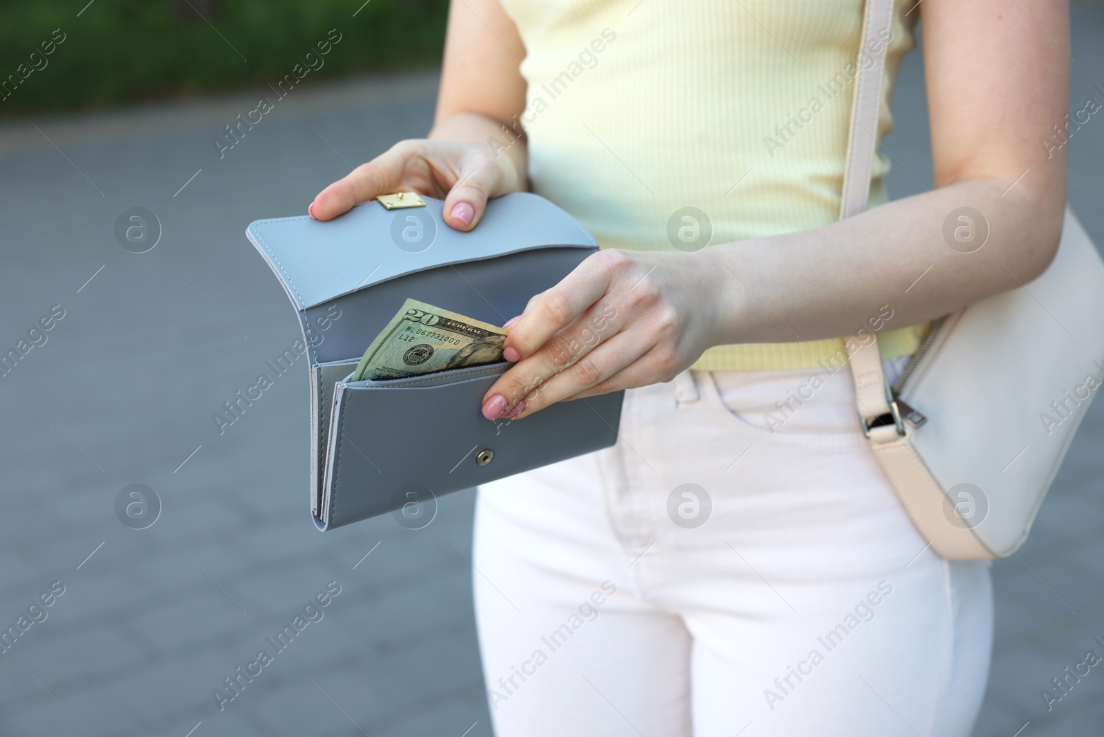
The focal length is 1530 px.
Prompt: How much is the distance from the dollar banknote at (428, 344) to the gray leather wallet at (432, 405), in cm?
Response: The dollar banknote at (428, 344) and the gray leather wallet at (432, 405) are 4 centimeters apart.

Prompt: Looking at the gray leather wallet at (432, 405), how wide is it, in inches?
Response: The physical width of the gray leather wallet at (432, 405) comes out to 7 inches.

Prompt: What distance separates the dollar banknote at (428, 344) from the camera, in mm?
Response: The camera is separated from the dollar banknote at (428, 344) by 871 millimeters.

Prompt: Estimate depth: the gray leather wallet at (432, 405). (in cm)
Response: The distance between the lens and the gray leather wallet at (432, 405) is 90 centimeters.

